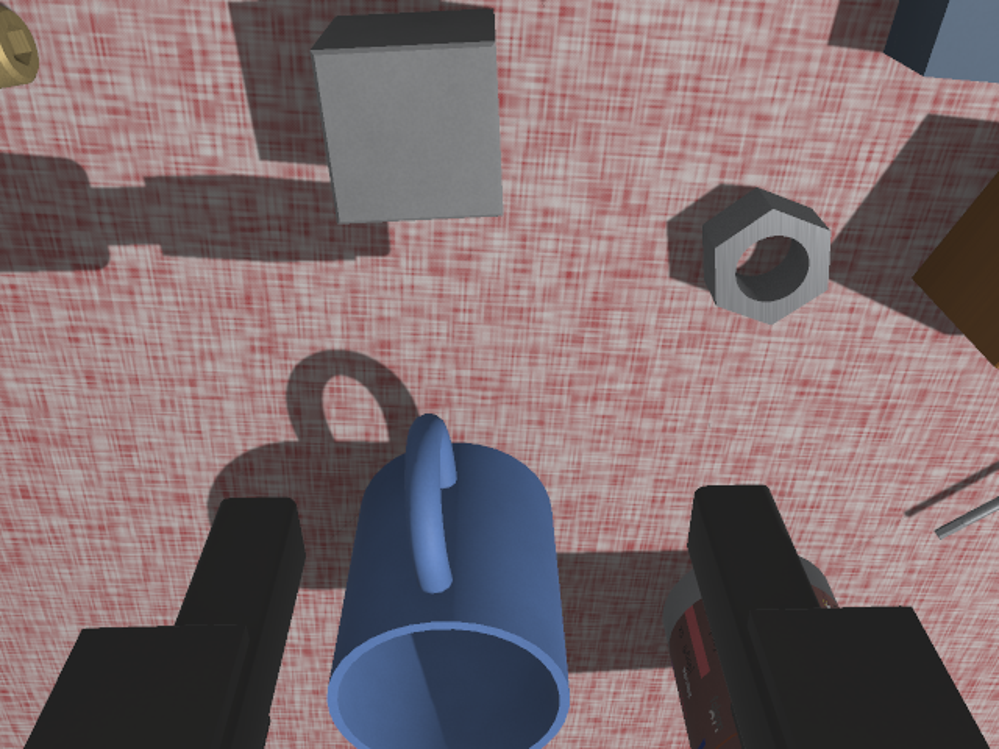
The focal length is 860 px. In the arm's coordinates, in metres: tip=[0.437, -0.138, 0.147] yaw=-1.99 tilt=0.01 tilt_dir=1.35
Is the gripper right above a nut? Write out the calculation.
Nut: pixel (778, 281)
Spot straight below the gripper: (491, 250)
Offset right in the image ~ 0.086 m
Offset up in the image ~ -0.008 m
Image right, in the arm's axes = (cos(yaw), sin(yaw)) = (cos(-1.99), sin(-1.99)) = (-0.407, -0.913)
Image up, in the arm's axes = (-sin(yaw), cos(yaw)) = (0.913, -0.407)
Move = offset right * image right + offset up * image up = 0.086 * (-0.407, -0.913) + (-0.008) * (0.913, -0.407) = (-0.042, -0.075) m
New position = tip + move = (0.437, -0.138) + (-0.042, -0.075) = (0.395, -0.213) m
Length of the move = sqrt((-0.042)**2 + (-0.075)**2) = 0.086 m
Lined up (within 0.02 m)? 0.086 >= 0.02, so no
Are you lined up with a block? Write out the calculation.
Block: pixel (411, 116)
Spot straight below the gripper: (491, 250)
Offset right in the image ~ -0.017 m
Offset up in the image ~ 0.054 m
Image right, in the arm's axes = (cos(yaw), sin(yaw)) = (cos(-1.99), sin(-1.99)) = (-0.407, -0.913)
Image up, in the arm's axes = (-sin(yaw), cos(yaw)) = (0.913, -0.407)
Move = offset right * image right + offset up * image up = -0.017 * (-0.407, -0.913) + 0.054 * (0.913, -0.407) = (0.056, -0.006) m
New position = tip + move = (0.437, -0.138) + (0.056, -0.006) = (0.493, -0.144) m
Length of the move = sqrt(0.056**2 + (-0.006)**2) = 0.056 m
Lined up (within 0.02 m)? 0.056 >= 0.02, so no
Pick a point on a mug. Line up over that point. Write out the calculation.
Mug: pixel (467, 593)
Spot straight below the gripper: (491, 250)
Offset right in the image ~ -0.009 m
Offset up in the image ~ -0.072 m
Image right, in the arm's axes = (cos(yaw), sin(yaw)) = (cos(-1.99), sin(-1.99)) = (-0.407, -0.913)
Image up, in the arm's axes = (-sin(yaw), cos(yaw)) = (0.913, -0.407)
Move = offset right * image right + offset up * image up = -0.009 * (-0.407, -0.913) + (-0.072) * (0.913, -0.407) = (-0.062, 0.038) m
New position = tip + move = (0.437, -0.138) + (-0.062, 0.038) = (0.375, -0.100) m
Length of the move = sqrt((-0.062)**2 + 0.038**2) = 0.073 m
Lined up before the move (within 0.02 m)? 0.073 >= 0.02, so no
